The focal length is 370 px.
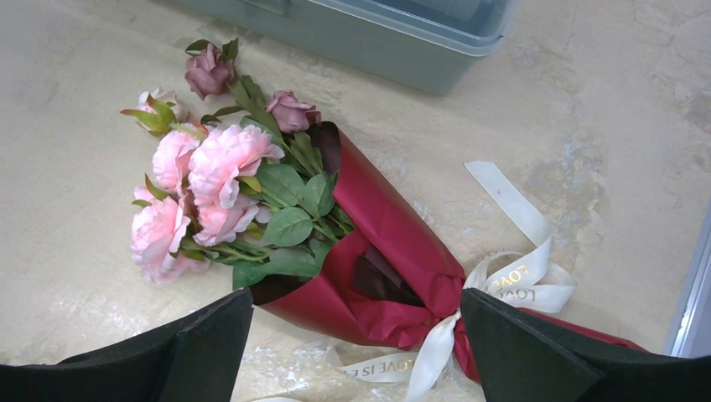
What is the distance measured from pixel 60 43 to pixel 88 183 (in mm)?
156

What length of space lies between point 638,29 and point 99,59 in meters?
0.585

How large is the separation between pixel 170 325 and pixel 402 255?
204 millimetres

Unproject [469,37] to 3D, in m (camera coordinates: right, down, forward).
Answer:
(0.078, -0.122, 0.263)

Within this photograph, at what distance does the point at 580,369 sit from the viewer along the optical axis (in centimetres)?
6.7

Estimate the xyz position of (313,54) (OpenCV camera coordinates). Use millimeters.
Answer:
(-51, -159, 383)

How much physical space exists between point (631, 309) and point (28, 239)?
587 mm

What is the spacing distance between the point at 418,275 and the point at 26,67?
443 mm

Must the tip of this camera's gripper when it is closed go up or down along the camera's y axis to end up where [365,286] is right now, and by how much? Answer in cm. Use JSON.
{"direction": "down", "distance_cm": 2.7}

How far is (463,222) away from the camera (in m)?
0.361

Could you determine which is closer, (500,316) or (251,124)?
(500,316)

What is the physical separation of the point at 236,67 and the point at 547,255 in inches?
14.16

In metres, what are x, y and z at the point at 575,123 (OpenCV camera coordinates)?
(0.226, -0.087, 0.382)

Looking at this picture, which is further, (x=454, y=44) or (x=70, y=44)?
(x=70, y=44)

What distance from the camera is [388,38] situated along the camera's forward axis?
292 millimetres

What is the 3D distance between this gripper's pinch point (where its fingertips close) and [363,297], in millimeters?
140

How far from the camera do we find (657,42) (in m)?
0.401

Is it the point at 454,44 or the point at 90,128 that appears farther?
the point at 90,128

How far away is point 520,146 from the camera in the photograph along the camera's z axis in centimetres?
37.6

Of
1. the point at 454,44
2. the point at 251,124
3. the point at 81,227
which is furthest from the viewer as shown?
the point at 81,227

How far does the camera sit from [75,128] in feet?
1.186

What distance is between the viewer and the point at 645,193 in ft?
1.222

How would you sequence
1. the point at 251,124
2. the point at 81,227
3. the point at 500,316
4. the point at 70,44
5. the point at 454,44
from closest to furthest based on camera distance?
the point at 500,316 < the point at 454,44 < the point at 251,124 < the point at 81,227 < the point at 70,44

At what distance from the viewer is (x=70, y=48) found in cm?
37.4

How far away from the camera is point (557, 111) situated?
1.257 feet

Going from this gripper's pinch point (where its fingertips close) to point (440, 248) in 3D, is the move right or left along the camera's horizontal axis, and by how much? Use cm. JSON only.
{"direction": "right", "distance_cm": 6.9}

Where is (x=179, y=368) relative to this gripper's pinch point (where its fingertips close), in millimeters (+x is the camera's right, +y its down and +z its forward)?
(-40, 2, -62)
